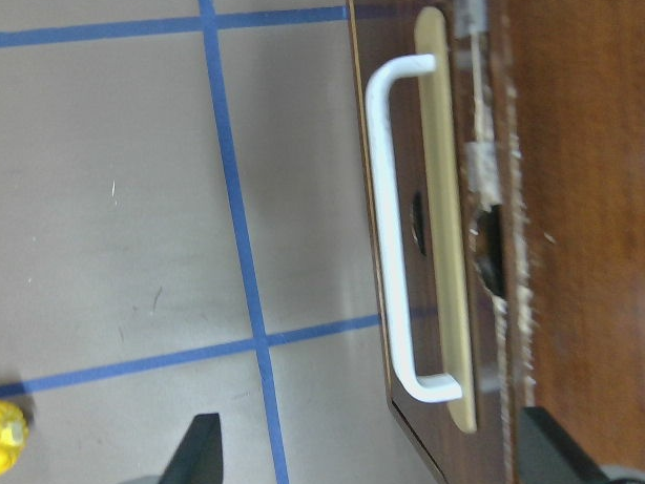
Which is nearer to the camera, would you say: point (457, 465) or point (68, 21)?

Point (457, 465).

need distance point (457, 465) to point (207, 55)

314 mm.

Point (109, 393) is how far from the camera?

370 mm.

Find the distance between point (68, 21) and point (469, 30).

272 mm.

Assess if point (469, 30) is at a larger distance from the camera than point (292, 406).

No.

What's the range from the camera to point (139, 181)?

353 mm.

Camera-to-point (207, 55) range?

349 mm.

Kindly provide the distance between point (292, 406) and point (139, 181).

215 mm.

